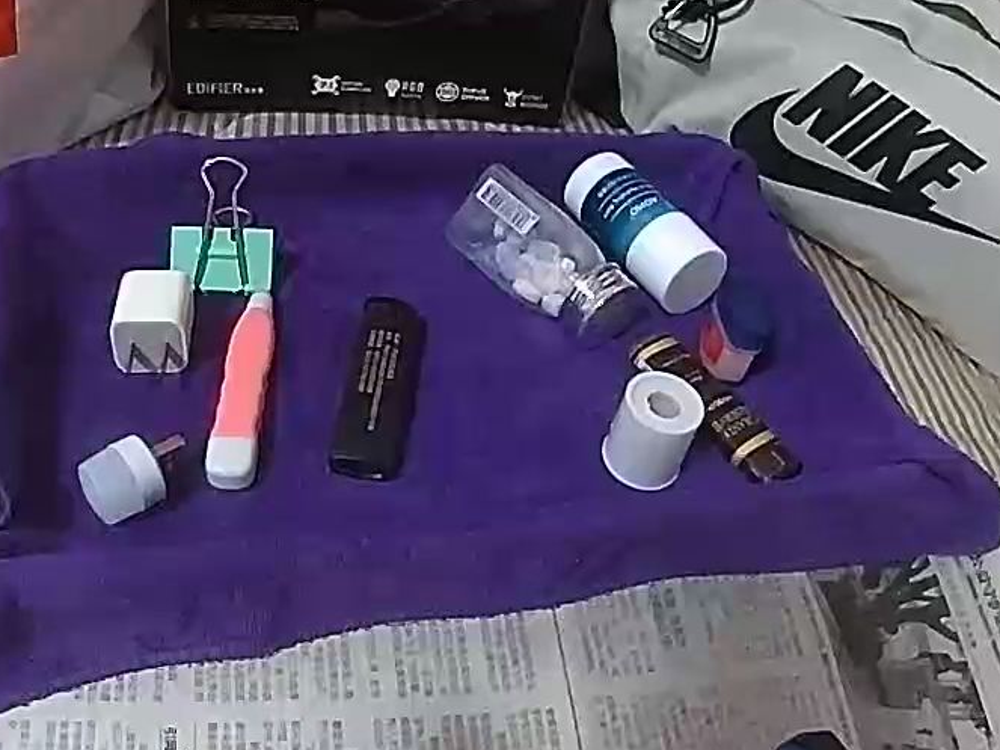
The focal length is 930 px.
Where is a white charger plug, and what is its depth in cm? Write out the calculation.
Pixel: (150, 317)
Edge pixels: (149, 373), (154, 269)
Apparent size = √((154 − 149)² + (373 − 269)²) = 104 px
Real size ≈ 3.8 cm
Depth = focal length × real size ÷ apparent size = 930 × 3.8 ÷ 104 = 34.0 cm
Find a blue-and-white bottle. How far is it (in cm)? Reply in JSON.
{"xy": [641, 230], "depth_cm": 36.1}
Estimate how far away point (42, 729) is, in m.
0.25
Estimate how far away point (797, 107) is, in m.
0.38
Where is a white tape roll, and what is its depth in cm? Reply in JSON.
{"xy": [649, 424], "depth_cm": 29.5}
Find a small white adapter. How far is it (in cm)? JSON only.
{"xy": [122, 473], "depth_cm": 27.6}
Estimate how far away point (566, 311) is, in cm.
34.4
